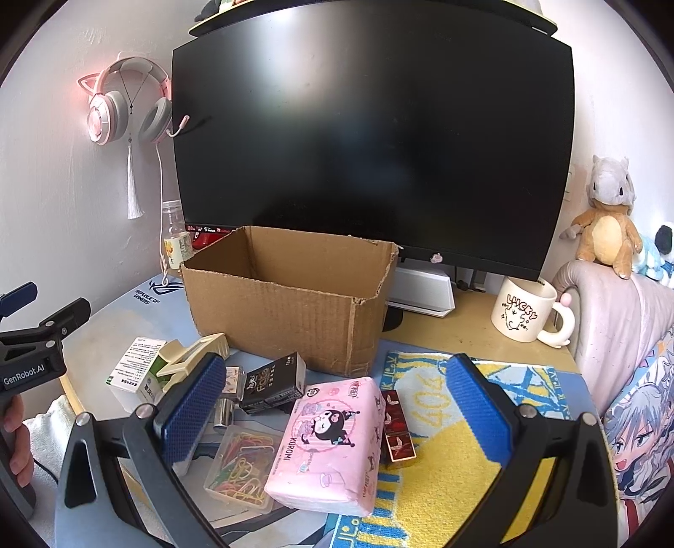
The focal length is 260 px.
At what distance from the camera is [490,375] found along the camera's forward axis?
259mm

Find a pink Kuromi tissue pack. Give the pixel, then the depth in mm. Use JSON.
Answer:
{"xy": [333, 443], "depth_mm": 148}

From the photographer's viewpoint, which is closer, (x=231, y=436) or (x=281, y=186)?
(x=231, y=436)

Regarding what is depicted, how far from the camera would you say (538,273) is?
29.6 centimetres

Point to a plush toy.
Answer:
(607,219)

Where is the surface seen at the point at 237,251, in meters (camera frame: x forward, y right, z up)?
(0.377, -0.149, 0.046)

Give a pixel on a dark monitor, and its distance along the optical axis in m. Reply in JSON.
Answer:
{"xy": [371, 139], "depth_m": 0.280}

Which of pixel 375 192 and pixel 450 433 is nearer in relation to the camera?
pixel 450 433

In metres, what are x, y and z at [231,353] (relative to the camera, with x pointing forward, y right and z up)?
(0.287, -0.125, -0.088)

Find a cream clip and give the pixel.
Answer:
(194,358)

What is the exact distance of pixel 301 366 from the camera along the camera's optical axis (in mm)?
229

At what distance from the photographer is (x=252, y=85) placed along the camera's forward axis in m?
0.271

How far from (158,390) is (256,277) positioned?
26.0 centimetres

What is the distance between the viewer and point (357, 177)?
31.2 centimetres

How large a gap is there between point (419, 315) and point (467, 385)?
31.4 centimetres

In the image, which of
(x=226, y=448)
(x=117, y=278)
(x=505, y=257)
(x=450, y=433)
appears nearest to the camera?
(x=226, y=448)

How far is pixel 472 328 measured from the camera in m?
0.354

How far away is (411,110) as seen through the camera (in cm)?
24.7

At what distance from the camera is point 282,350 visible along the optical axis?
26.4 centimetres

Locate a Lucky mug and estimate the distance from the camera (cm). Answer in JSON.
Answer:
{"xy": [527, 312], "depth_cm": 29.8}

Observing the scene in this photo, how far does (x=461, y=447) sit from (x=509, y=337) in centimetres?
22.0

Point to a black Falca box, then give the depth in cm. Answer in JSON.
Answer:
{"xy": [274, 384], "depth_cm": 20.9}

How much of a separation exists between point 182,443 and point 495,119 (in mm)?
373
